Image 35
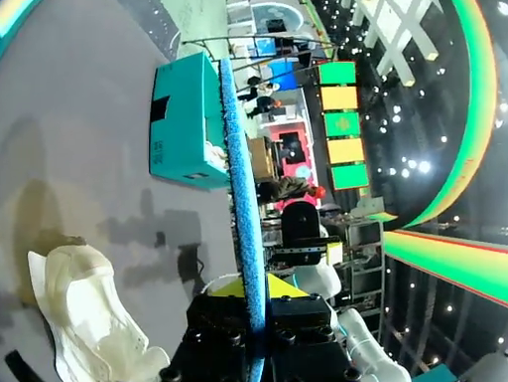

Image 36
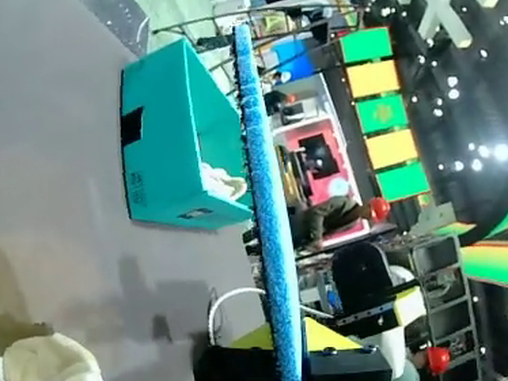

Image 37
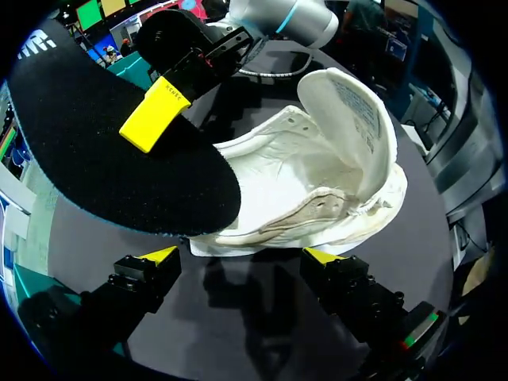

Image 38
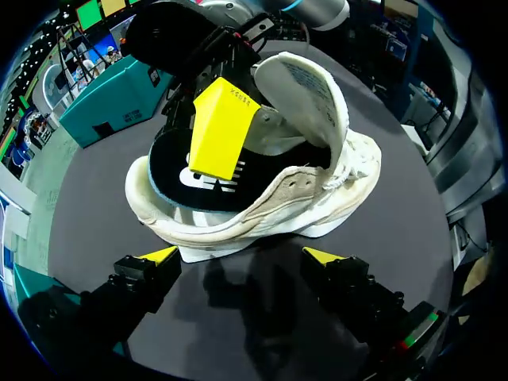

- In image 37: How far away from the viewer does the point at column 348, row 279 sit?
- Around 0.06 m.
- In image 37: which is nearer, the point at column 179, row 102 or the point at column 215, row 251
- The point at column 179, row 102.
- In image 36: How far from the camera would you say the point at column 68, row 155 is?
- Around 0.33 m.
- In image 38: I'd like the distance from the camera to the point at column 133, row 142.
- Around 0.29 m.
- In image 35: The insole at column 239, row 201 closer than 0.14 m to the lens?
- Yes.
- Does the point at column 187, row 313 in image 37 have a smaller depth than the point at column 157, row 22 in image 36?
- Yes.
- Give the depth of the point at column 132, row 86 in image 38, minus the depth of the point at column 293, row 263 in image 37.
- 0.07 m.
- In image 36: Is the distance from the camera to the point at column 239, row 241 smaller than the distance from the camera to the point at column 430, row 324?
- Yes.
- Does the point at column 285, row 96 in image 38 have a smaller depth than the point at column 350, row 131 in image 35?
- Yes.
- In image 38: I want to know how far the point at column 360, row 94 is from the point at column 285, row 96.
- Around 0.39 m.
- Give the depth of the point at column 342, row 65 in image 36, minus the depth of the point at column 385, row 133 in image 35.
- 0.98 m.
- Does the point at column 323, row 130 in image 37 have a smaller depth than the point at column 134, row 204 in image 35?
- Yes.
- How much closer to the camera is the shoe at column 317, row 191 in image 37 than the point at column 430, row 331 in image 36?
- 1.78 m.
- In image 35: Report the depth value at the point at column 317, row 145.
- Around 6.77 m.
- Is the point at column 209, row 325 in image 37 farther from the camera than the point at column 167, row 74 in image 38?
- No.
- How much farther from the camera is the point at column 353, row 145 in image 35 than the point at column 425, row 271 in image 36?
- 4.68 m.
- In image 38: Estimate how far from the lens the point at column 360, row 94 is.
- Around 0.32 m.
